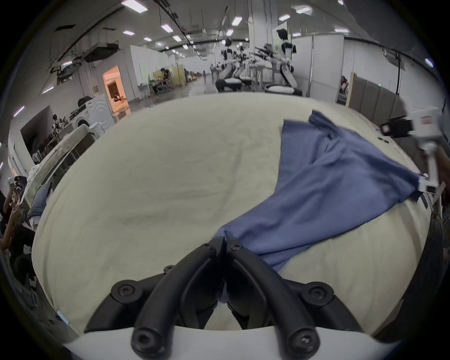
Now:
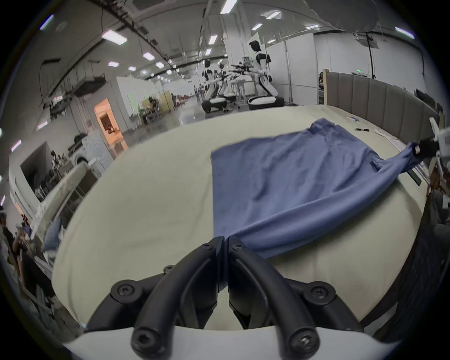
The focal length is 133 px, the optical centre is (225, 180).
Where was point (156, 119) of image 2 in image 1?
[165, 91]
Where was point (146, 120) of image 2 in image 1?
[155, 90]
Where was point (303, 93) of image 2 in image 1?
[322, 92]
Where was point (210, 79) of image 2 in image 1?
[229, 59]
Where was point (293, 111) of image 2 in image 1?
[318, 103]
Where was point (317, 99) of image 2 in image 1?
[336, 101]
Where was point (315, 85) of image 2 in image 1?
[336, 87]
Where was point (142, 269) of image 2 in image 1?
[134, 263]
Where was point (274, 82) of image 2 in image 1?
[294, 74]
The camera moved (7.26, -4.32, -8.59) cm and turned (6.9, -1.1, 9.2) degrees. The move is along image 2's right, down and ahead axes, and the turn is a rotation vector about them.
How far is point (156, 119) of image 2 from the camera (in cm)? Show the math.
Match in image 1: (165, 91)
Lens distortion: too large to triangulate
Depth by eye ~ 568.5 cm
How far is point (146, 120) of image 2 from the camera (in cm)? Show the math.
Match in image 1: (155, 90)
Lens distortion: too large to triangulate
Depth by eye ~ 552.0 cm
